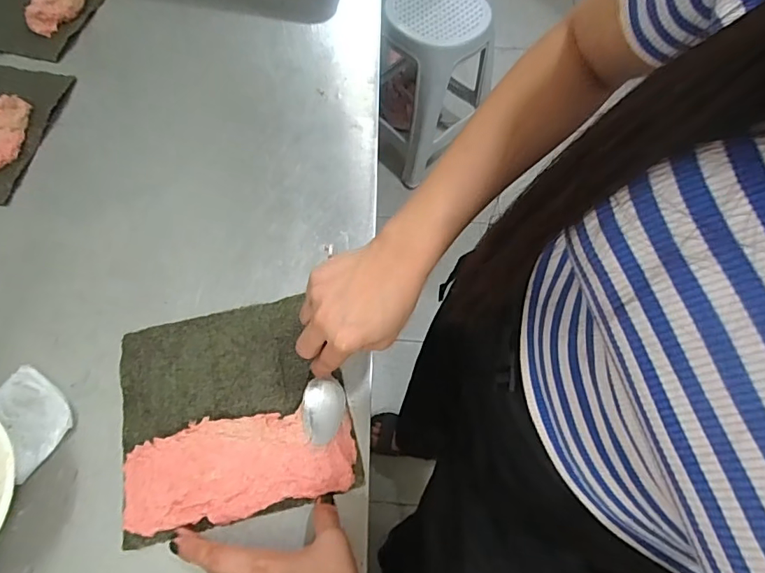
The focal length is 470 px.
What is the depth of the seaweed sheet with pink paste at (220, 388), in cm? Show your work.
Opposite edges: (302, 296), (124, 548)
Real span ≈ 27.3 cm
Span in the image = √((302 − 124)² + (548 − 296)²) = 309 px
Distance = focal length × real span / span in the image = 470 × 27.3 / 309 = 41.5 cm
